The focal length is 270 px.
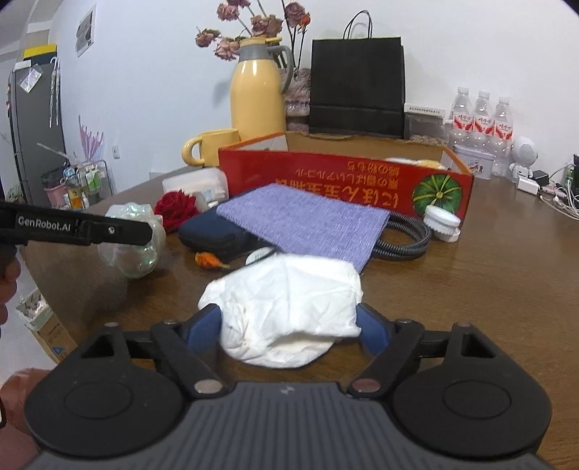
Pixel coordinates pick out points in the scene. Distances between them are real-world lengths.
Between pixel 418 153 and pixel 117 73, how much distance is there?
62.99 inches

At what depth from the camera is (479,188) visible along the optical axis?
0.439 meters

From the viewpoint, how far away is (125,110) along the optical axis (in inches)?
46.52

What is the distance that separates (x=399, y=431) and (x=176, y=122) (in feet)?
4.218

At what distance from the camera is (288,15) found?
49.2 cm

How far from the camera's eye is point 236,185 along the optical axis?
0.363 meters

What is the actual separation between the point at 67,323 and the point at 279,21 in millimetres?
745

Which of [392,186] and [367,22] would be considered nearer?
[392,186]

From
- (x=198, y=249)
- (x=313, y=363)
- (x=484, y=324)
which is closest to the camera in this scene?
(x=313, y=363)

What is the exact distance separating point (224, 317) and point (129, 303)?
11.2cm

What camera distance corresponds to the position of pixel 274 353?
12.3 cm

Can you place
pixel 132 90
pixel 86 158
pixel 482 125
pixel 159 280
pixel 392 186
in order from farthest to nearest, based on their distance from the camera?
pixel 86 158
pixel 132 90
pixel 482 125
pixel 392 186
pixel 159 280

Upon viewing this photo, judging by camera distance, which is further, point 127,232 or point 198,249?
point 198,249

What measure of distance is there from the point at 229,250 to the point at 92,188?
67.05 inches

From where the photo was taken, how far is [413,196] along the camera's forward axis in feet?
0.905

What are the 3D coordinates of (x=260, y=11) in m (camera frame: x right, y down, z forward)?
(-0.096, -0.757, 0.644)

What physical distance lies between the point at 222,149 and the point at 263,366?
301mm

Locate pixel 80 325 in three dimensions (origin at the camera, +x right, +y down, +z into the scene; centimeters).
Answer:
(-16.3, 6.6, 15.7)

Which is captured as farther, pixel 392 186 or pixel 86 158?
pixel 86 158

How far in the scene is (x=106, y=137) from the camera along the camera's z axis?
137.5 centimetres

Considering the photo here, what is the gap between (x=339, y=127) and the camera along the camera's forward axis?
65.6 centimetres

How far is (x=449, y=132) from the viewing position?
0.520 meters

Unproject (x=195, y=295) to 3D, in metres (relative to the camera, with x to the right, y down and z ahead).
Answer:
(-0.072, 0.041, 0.195)
